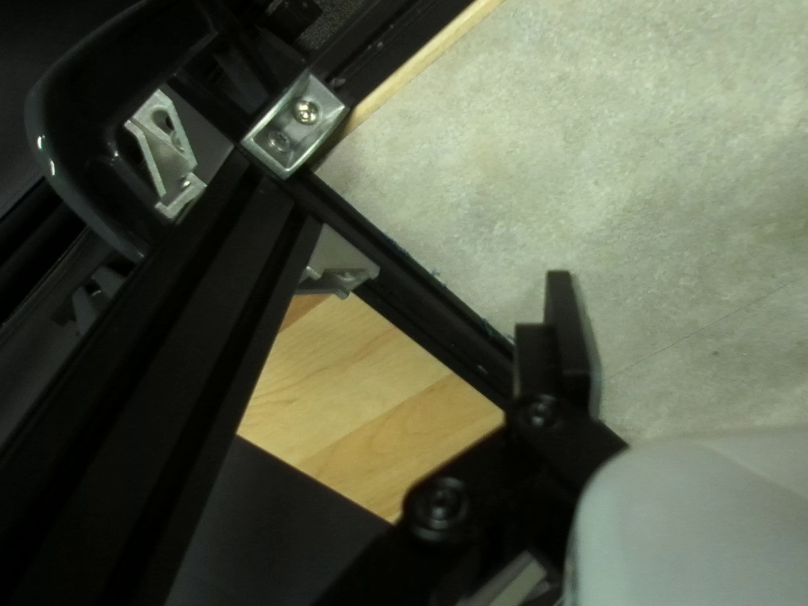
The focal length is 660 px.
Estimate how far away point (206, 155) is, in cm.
20.8
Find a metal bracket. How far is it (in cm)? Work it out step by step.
Pixel: (294, 122)
Opposite edges: (263, 163), (329, 89)
Apparent span = √((329 - 263)² + (163 - 89)²) = 99 px
Physical span ≈ 3.5 cm
Depth = focal length × physical span / apparent span = 660 × 3.5 / 99 = 23.3 cm
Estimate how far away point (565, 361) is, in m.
0.114
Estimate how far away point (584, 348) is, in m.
0.117
